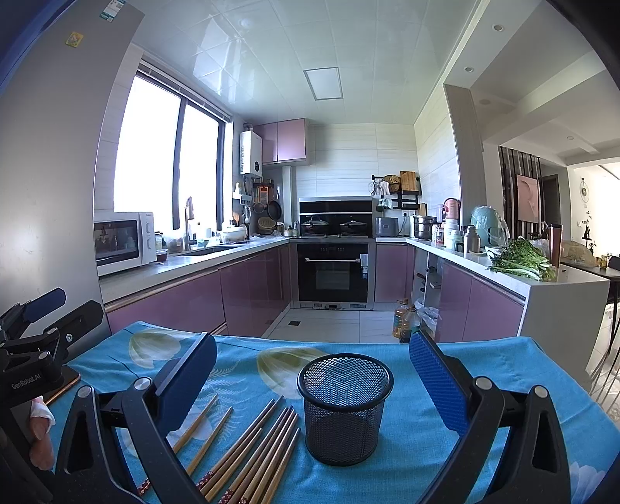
The image puts the spot at column 443, row 181 at a depth of 1.87m.
From the look of it, the spot at column 350, row 143 is 2.73m from the camera.
Measured from the camera, the spot at column 512, row 227 is 2.51m away.
The estimated depth of the spot at column 231, row 463 from the camera is 0.17m.
Relative to the camera, the spot at column 424, row 219 sits at a depth of 1.97m.
The spot at column 294, row 151 is at a depth of 2.61m.
The spot at column 191, row 192 appears at a camera distance of 1.91m.
